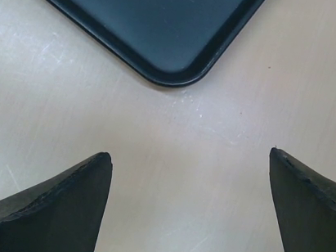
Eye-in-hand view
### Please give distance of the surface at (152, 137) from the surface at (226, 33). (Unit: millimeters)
111 millimeters

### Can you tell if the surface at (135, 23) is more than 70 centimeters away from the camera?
nope

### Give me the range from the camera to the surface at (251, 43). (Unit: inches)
11.5 inches

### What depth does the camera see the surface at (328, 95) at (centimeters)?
29.6 centimeters

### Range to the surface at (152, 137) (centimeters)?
28.6 centimeters

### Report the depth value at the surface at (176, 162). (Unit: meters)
0.288 meters

